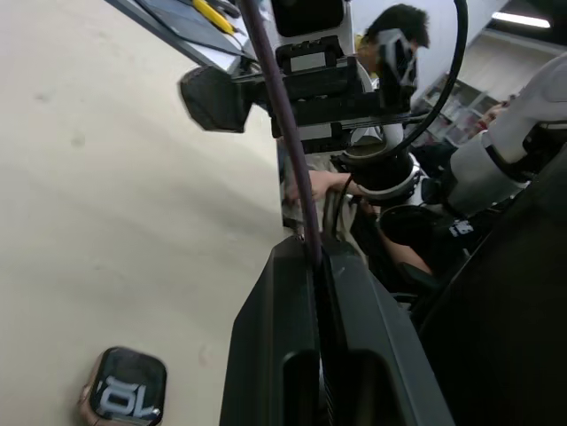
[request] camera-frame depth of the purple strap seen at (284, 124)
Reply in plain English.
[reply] Along the camera's viewing axis, the purple strap seen at (284, 124) is 66 millimetres out.
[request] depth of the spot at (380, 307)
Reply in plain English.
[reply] Along the camera's viewing axis, the spot at (380, 307) is 66 millimetres out.
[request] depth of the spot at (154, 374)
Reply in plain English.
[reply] Along the camera's viewing axis, the spot at (154, 374) is 175 millimetres out.
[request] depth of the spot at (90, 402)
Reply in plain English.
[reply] Along the camera's viewing axis, the spot at (90, 402) is 150 millimetres out.
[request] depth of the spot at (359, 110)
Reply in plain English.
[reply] Along the camera's viewing axis, the spot at (359, 110) is 199 millimetres out.
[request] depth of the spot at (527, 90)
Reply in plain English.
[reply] Along the camera's viewing axis, the spot at (527, 90) is 272 millimetres out.
